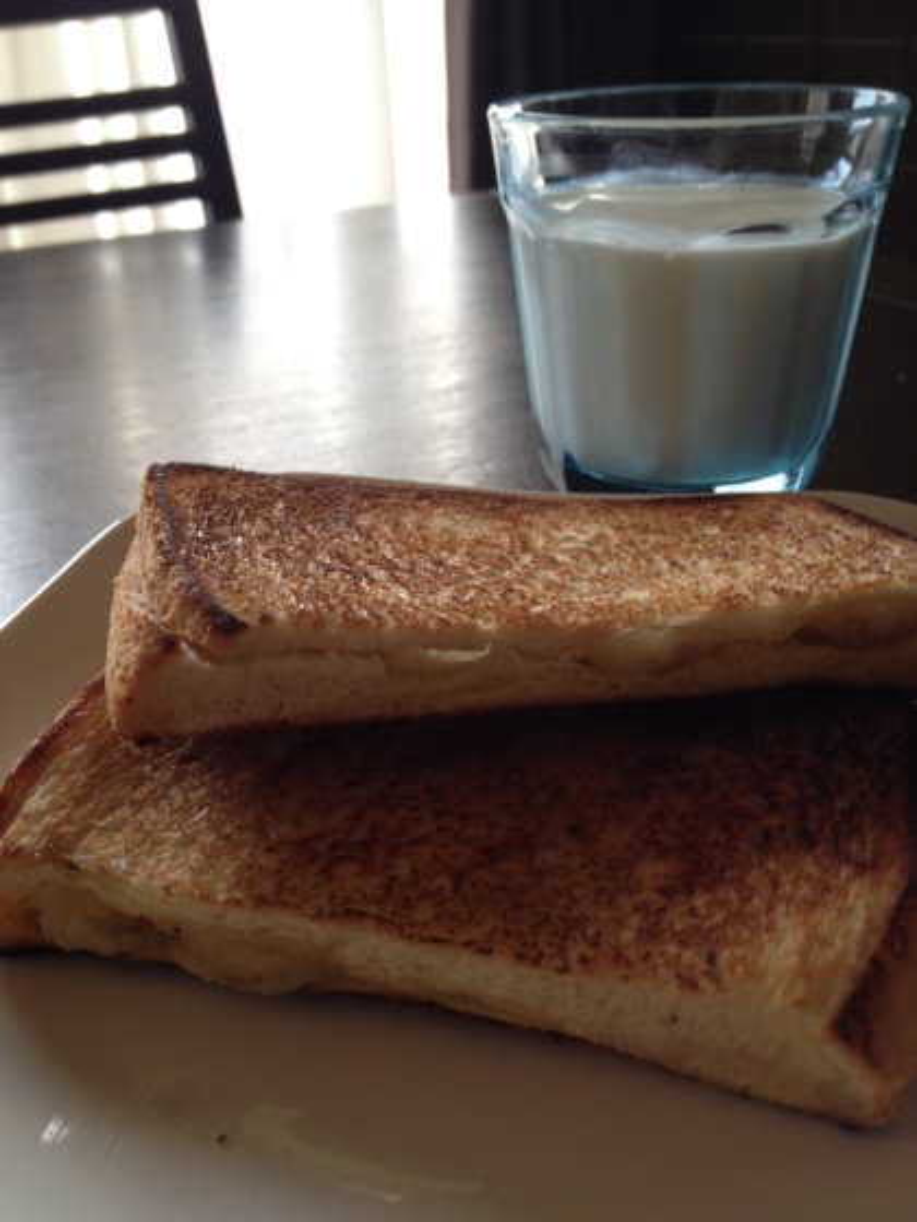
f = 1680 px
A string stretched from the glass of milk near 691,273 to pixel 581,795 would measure 11.7cm.
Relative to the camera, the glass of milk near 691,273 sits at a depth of 32.7cm.
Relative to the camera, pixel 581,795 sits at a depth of 26.3cm.
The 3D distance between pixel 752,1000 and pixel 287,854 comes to 7.3cm.
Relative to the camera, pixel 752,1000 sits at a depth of 23.9cm.
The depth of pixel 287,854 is 25.8cm.
